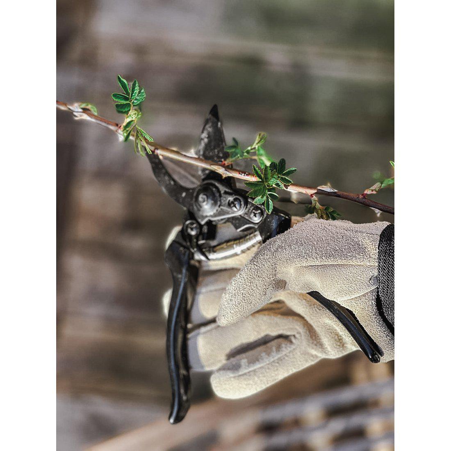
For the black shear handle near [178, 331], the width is 1.3 cm.
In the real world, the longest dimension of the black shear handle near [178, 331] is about 11.8 cm.
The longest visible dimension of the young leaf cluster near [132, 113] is 5.1 cm.
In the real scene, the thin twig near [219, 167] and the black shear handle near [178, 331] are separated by 11.1 cm, point to point.
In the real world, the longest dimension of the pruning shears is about 19.8 cm.
